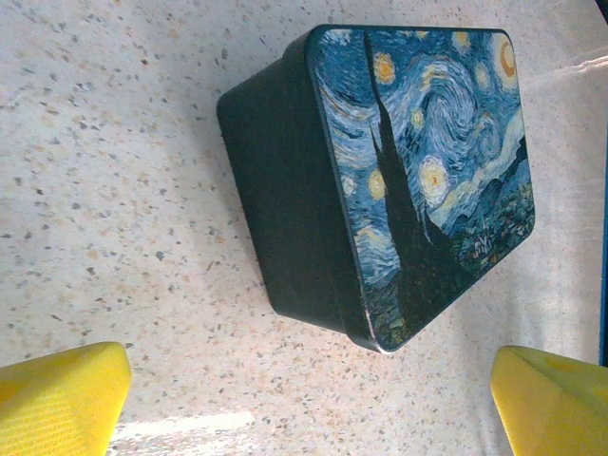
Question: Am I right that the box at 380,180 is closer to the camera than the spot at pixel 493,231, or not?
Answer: Yep

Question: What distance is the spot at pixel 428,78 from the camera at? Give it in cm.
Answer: 16.7 cm

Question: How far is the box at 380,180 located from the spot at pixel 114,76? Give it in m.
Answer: 0.119 m

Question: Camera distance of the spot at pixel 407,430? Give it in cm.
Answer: 27.7 cm

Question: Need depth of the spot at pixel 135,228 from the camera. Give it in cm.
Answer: 15.9 cm

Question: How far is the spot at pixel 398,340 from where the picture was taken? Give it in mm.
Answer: 153 mm

